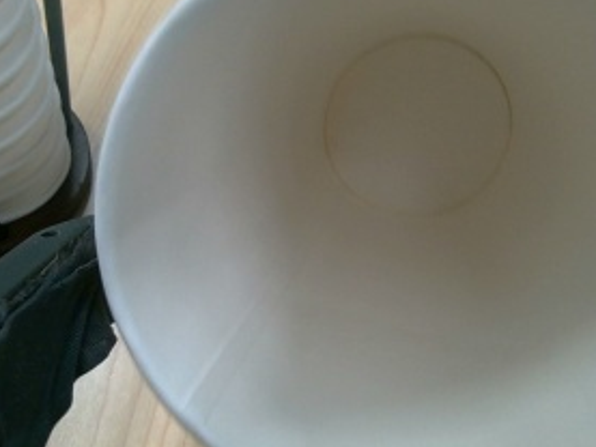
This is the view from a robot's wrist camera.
> Pixel (22, 308) — depth?
5.4 centimetres
> Find the depth of pixel (7, 183).
18.1 centimetres
> I wonder if pixel (44, 52) is further away from the camera than pixel (76, 121).
nope
